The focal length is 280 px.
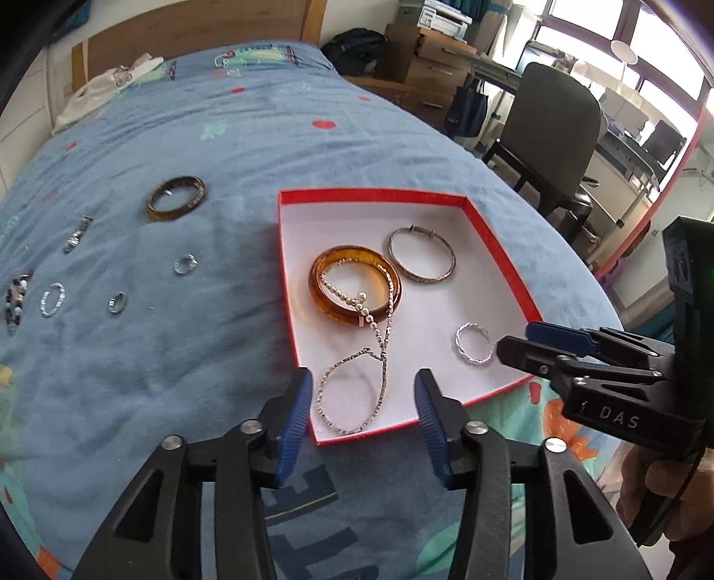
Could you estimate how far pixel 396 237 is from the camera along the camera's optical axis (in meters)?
0.270

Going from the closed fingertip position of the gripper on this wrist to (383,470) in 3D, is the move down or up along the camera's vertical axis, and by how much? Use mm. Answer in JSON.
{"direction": "down", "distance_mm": 72}

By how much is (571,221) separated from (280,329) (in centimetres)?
144.1

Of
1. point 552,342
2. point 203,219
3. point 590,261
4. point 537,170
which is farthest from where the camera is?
point 590,261

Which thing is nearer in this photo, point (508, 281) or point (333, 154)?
point (508, 281)

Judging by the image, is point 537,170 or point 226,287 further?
point 537,170

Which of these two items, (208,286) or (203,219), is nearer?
(208,286)

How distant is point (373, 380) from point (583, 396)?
13.8 cm

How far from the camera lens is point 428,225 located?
0.942 feet

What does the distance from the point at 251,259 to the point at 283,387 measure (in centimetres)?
11.0

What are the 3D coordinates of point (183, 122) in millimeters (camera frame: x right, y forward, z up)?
(-360, 371, 364)

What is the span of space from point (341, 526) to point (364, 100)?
832 millimetres

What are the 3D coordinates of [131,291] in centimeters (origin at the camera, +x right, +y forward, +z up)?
(-20.0, 17.6, 1.1)

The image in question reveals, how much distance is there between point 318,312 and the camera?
20.8cm

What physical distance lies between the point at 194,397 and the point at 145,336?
67mm

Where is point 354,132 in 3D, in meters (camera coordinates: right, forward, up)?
(-0.013, 0.408, 0.296)

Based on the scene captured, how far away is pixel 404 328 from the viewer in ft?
0.718

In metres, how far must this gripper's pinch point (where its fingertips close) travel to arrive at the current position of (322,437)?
0.066

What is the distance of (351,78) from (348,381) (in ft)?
5.234

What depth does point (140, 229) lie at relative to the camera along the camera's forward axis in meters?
0.210

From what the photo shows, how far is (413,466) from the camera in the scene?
0.158 meters

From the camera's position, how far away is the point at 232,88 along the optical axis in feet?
1.748

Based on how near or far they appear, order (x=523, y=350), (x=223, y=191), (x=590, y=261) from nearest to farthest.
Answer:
(x=523, y=350) → (x=223, y=191) → (x=590, y=261)

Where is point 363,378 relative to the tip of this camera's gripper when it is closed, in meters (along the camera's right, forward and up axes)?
(0.001, 0.060, -0.018)

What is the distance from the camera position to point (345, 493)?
141 millimetres

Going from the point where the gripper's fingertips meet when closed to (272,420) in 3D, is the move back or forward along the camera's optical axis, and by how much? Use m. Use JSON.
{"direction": "back", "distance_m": 0.054}

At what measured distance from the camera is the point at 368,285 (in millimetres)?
233
